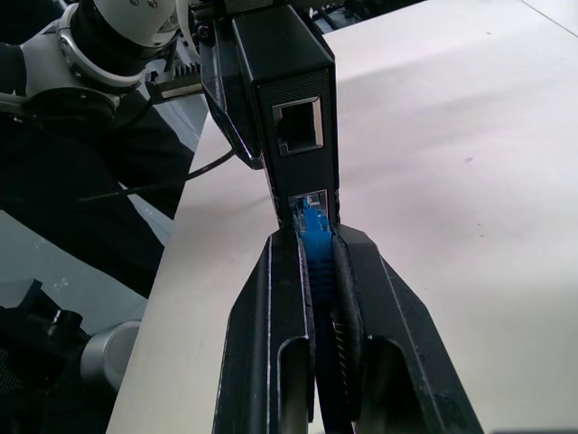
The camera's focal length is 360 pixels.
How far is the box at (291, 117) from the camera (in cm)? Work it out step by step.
True size ~ 1.9 cm
Edge pixels: (257, 124), (335, 108)
Size in the image = sqrt((335 - 257)**2 + (124 - 108)**2) = 80 px
Depth = focal length * true size / size in the image = 360 * 1.9 / 80 = 8.6 cm
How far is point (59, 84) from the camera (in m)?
0.242
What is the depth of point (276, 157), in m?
0.091
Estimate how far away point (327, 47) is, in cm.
8.8
